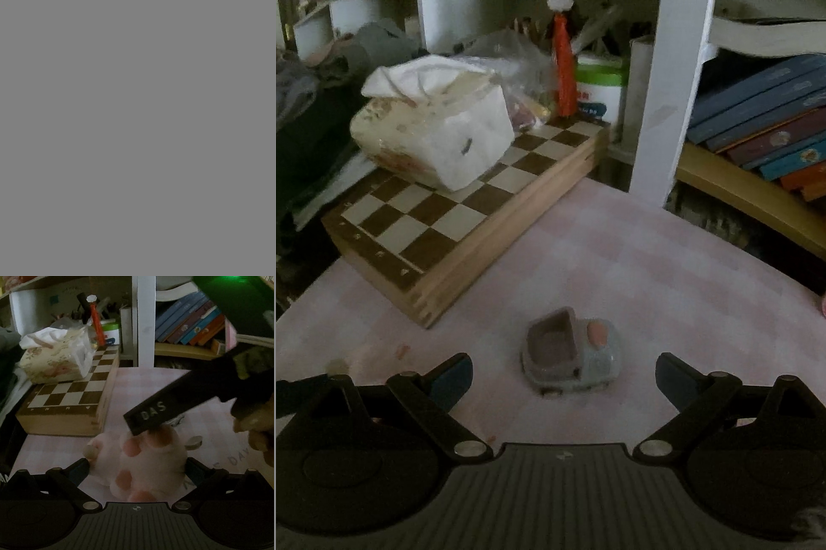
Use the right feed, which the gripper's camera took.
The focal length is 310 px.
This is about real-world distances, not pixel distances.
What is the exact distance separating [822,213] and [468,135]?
37.2cm

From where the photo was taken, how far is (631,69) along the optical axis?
0.289 m

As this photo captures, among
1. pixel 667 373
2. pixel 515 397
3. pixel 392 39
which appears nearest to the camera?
pixel 667 373

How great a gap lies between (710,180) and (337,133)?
1.312ft

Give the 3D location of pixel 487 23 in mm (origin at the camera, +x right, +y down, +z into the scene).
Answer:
(-126, -482, 453)

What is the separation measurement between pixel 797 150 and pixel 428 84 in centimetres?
36.3

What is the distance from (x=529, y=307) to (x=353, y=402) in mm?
171

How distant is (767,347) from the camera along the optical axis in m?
0.207

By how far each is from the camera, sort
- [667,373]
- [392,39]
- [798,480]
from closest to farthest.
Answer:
[798,480] < [667,373] < [392,39]

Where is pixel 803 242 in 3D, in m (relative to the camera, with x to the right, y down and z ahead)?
(0.255, -0.035, 0.245)

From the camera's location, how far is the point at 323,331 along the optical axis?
0.212 metres

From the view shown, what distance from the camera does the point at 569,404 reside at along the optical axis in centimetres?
18.7

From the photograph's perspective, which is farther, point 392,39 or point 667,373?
point 392,39

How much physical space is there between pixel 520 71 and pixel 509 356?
0.296m

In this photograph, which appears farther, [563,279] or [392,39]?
[392,39]

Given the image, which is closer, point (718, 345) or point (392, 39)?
point (718, 345)

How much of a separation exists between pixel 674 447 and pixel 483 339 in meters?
0.176

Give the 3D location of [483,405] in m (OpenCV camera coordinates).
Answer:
(-0.043, 0.082, 0.185)

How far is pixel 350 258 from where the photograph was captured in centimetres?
23.4

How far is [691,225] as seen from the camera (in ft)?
0.951

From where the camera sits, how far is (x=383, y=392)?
0.076 metres

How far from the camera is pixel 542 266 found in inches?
10.10

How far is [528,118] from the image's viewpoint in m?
0.295
